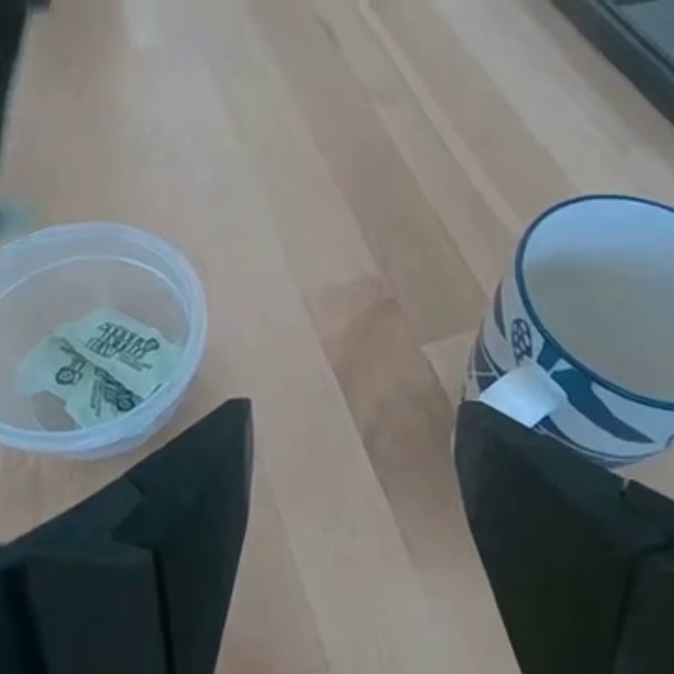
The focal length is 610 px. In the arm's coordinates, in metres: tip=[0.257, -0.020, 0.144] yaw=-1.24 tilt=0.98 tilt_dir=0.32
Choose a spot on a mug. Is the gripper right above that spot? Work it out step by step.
Mug: at (630, 345)
Where the gripper would land: (315, 614)
Offset right in the picture ≈ 0.122 m
Offset up in the picture ≈ 0.087 m
Picture right, in the arm's axes = (cos(yaw), sin(yaw)) = (cos(-1.24), sin(-1.24)) = (0.325, -0.946)
Picture up, in the arm's axes = (-sin(yaw), cos(yaw)) = (0.946, 0.325)
Move = offset right × picture right + offset up × picture up = 0.122 × (0.325, -0.946) + 0.087 × (0.946, 0.325) = (0.122, -0.087) m
Goal = tip + move = (0.257, -0.020) + (0.122, -0.087) = (0.379, -0.107) m
Distance to move = √(0.122² + (-0.087)²) = 0.150 m
Lined up (within 0.02 m)? 0.150 ≥ 0.02, so no
